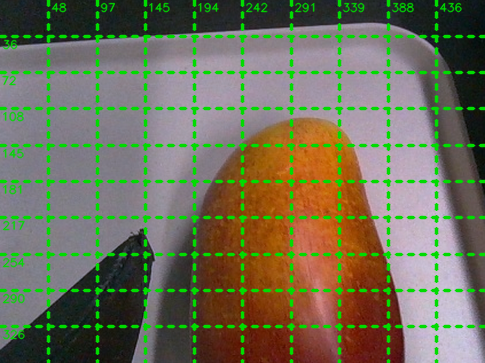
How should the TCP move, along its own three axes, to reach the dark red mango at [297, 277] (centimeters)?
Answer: 0.9 cm left, 1.3 cm down and 0.6 cm forward, relative to the hand.
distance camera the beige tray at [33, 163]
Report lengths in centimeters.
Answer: It's roughly 19.5 cm from the lens.
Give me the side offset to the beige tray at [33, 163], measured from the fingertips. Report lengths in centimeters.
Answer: Around 11.9 cm left.
